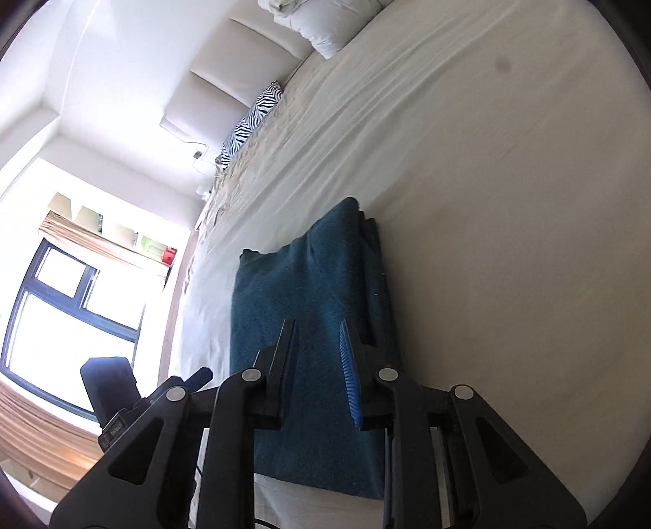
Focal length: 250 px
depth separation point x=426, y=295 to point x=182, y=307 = 70.0 centimeters
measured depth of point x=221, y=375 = 41.6 centimeters
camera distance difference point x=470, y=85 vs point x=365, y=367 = 12.4 centimeters
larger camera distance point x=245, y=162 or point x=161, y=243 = Point x=161, y=243
